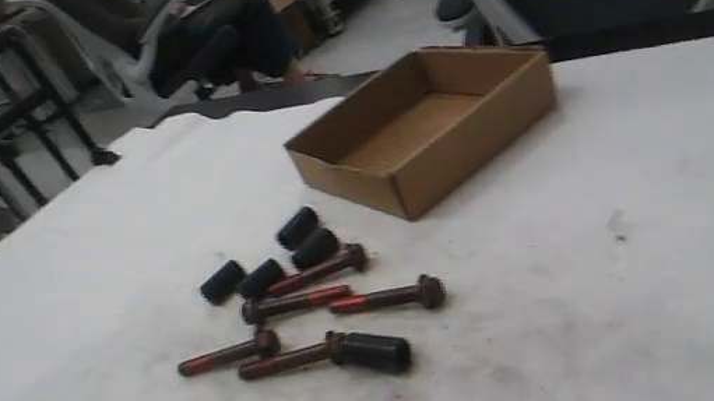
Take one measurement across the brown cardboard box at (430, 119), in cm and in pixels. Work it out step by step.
Real size ≈ 17.7 cm
Edges: (335, 193), (526, 47)
Size in pixels = sqrt((526 - 335)^2 + (193 - 47)^2) = 240 px
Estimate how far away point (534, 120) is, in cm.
48.5
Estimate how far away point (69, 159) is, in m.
2.653
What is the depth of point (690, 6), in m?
0.767
